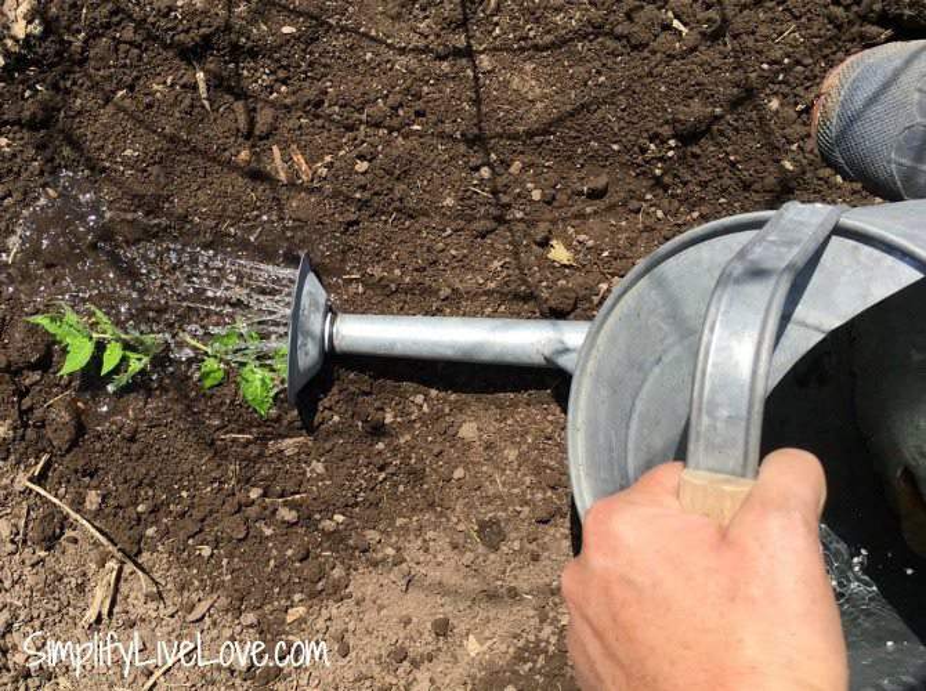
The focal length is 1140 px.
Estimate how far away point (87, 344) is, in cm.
80.9
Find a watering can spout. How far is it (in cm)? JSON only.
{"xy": [419, 337], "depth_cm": 74.4}
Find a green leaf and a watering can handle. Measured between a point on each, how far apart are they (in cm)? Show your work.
Green leaf: pixel (58, 328), depth ≈ 81.0 cm
Watering can handle: pixel (745, 357), depth ≈ 44.7 cm
Gap across the image ≈ 39.9 cm
Depth gap = 81.0 - 44.7 = 36.3 cm
Distance = √(gap across the image² + depth gap²) = √(39.9² + 36.3²) = 53.9 cm
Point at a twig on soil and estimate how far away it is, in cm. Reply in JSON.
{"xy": [100, 538], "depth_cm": 82.5}
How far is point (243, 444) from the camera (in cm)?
81.8
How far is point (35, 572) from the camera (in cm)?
83.8
